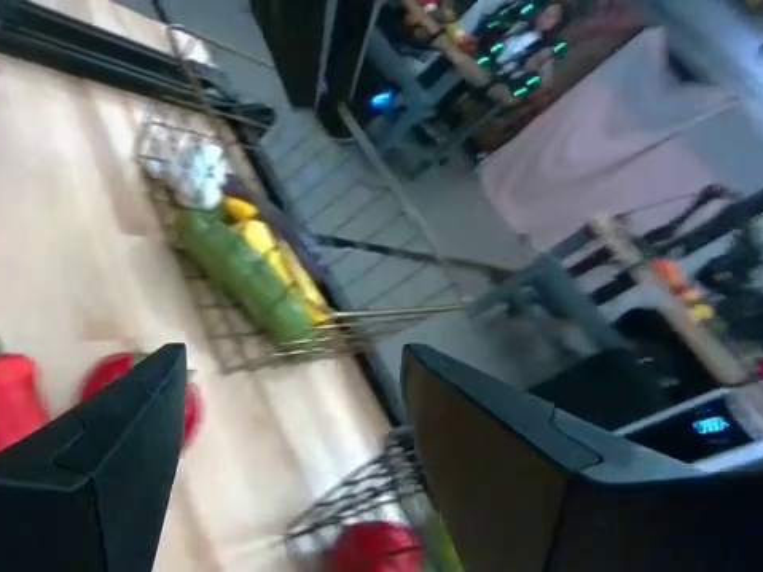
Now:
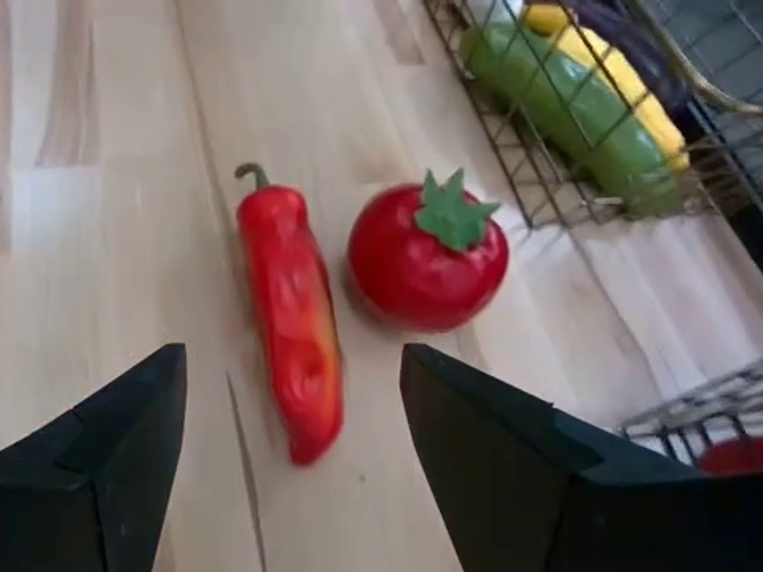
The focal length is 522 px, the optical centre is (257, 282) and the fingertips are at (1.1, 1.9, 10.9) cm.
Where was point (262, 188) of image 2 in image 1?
out of view
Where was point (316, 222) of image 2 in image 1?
[45, 377]
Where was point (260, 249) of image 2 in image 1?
out of view
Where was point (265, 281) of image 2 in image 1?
out of view
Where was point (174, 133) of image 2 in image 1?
out of view
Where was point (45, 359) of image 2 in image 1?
out of view
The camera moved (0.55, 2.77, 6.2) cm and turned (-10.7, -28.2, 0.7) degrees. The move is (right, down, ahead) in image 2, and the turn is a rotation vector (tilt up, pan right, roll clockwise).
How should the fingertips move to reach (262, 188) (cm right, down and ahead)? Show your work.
Same point in image 1: out of view, so can't triangulate
Depth ≈ 23.8 cm
Right of the camera = (x − centre x) × depth ÷ focal length = (262 − 257) × 23.8 ÷ 522 = 0.2 cm
Down from the camera = (y − centre y) × depth ÷ focal length = (188 − 282) × 23.8 ÷ 522 = -4.3 cm
Offset = (right, down, depth) − fingertips = (0.2, -4.3, 23.8) − (1.1, 1.9, 10.9) = (-0.9, -6.2, 12.9) cm
Between the fingers? no
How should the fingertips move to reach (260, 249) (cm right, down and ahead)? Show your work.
Same point in image 1: out of view, so can't triangulate
Depth ≈ 22.6 cm
Right of the camera = (x − centre x) × depth ÷ focal length = (260 − 257) × 22.6 ÷ 522 = 0.1 cm
Down from the camera = (y − centre y) × depth ÷ focal length = (249 − 282) × 22.6 ÷ 522 = -1.4 cm
Offset = (right, down, depth) − fingertips = (0.1, -1.4, 22.6) − (1.1, 1.9, 10.9) = (-1.0, -3.3, 11.7) cm
Between the fingers? no
